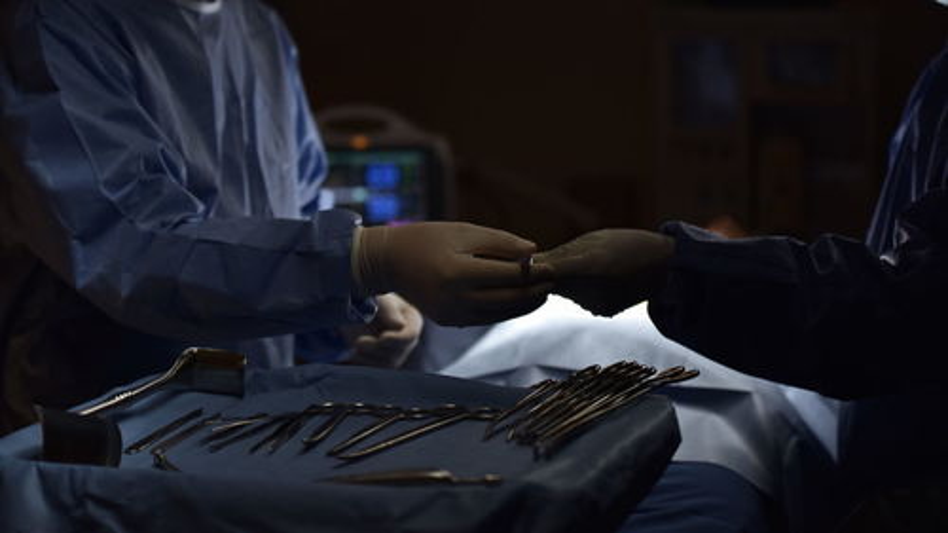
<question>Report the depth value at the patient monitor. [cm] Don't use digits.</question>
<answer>four hundred twenty-two centimetres</answer>
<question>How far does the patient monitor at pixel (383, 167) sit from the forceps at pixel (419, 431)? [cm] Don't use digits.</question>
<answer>two hundred fifty-four centimetres</answer>
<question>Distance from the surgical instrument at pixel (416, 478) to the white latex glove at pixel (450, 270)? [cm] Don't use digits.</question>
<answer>thirty-five centimetres</answer>
